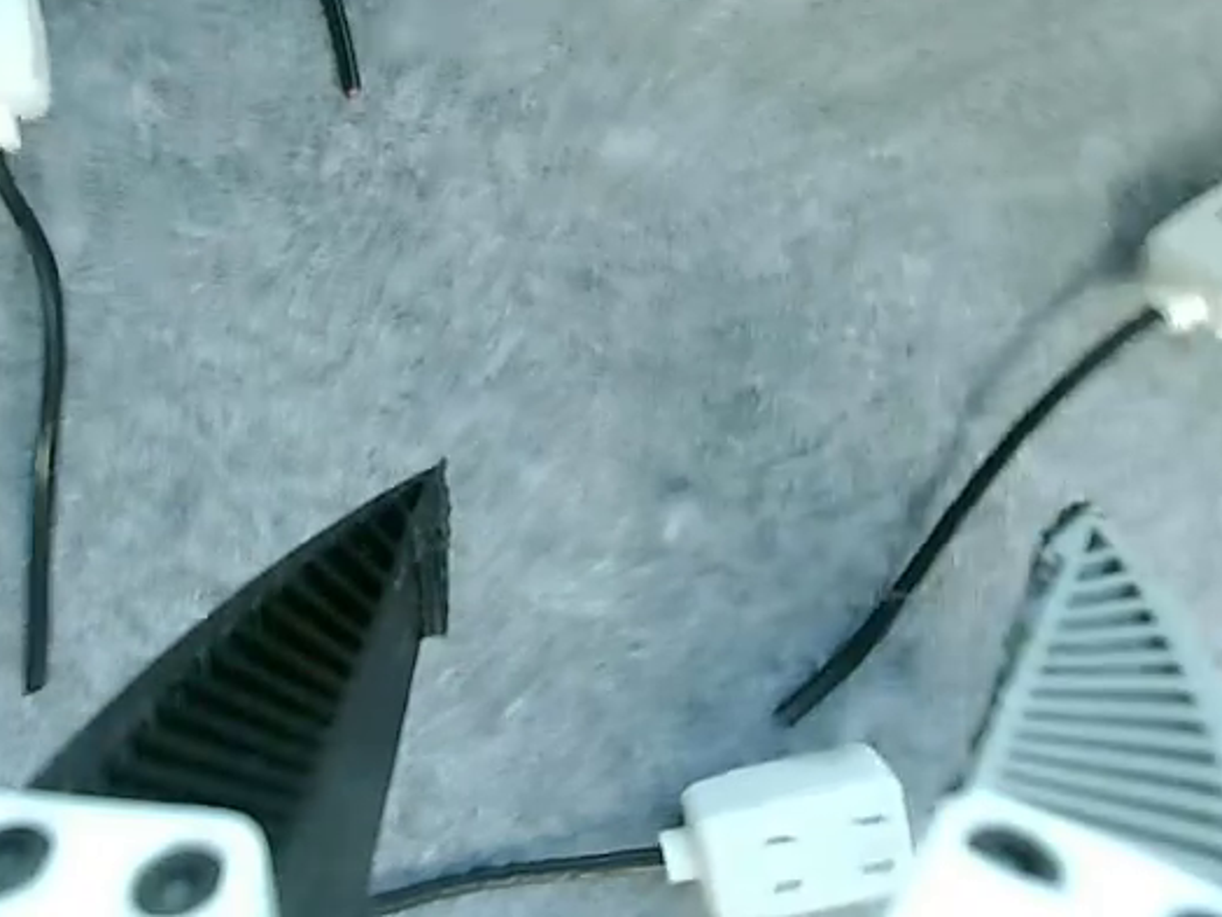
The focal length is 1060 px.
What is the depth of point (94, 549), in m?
0.249
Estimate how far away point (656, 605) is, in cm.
25.0
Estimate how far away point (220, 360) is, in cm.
25.1
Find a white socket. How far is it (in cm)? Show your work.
Position in the image: (798, 822)
Edges: (666, 863), (906, 813)
Size in pixels = sqrt((906 - 666)^2 + (863 - 813)^2) = 245 px
Actual size ≈ 5.3 cm
Distance from the camera = focal length * actual size / size in pixels = 1060 * 5.3 / 245 = 22.9 cm
